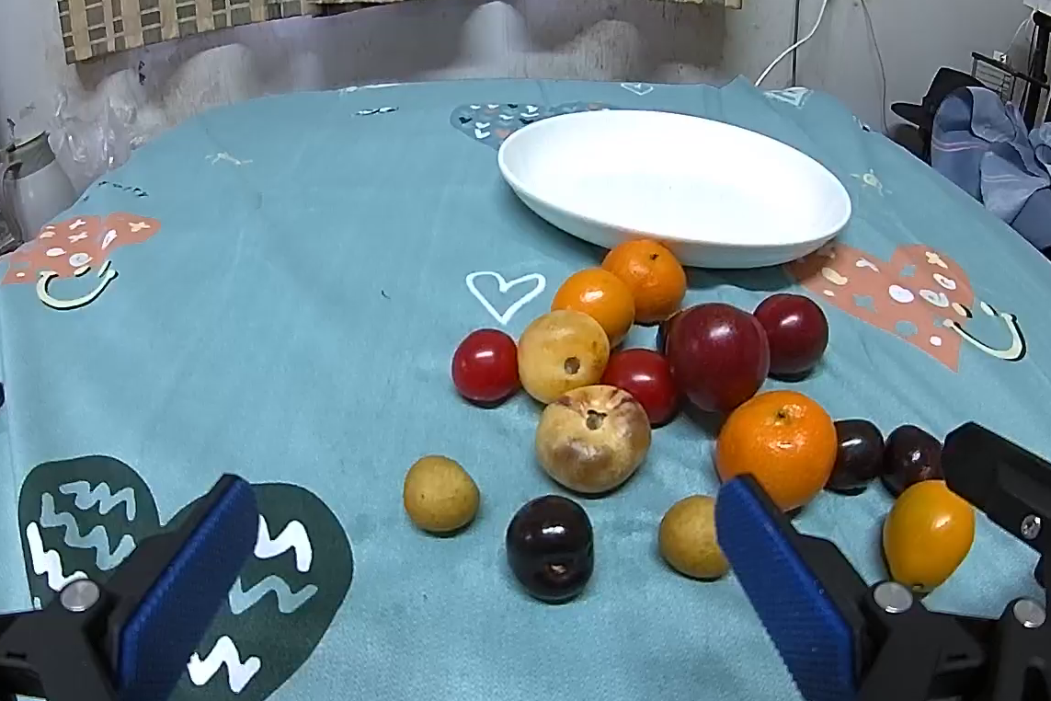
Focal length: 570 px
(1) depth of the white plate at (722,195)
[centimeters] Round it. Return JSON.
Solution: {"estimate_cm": 40}
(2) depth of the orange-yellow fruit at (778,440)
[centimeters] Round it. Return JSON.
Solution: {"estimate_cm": 17}
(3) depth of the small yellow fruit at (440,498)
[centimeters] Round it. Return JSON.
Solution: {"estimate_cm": 18}
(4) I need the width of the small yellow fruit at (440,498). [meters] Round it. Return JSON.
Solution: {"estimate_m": 0.03}
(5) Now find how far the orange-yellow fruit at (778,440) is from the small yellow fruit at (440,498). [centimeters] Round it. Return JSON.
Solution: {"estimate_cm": 12}
